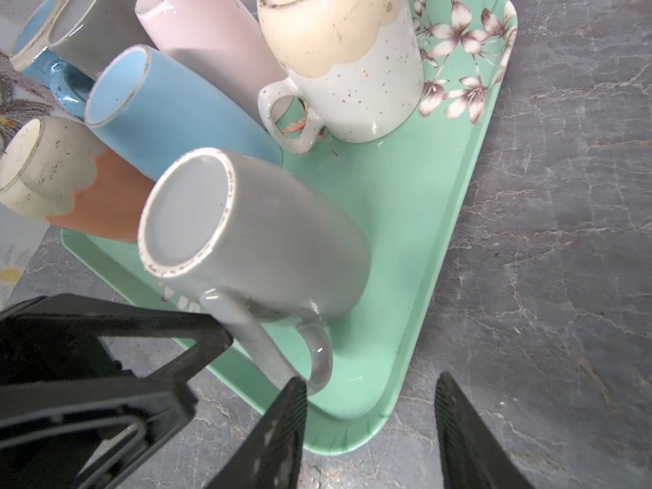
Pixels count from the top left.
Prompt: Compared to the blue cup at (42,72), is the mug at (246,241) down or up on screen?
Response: Down.

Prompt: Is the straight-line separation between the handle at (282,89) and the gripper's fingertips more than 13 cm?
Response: Yep.

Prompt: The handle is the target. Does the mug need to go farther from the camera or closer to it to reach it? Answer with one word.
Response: Farther.

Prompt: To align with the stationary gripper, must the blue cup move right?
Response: Yep.

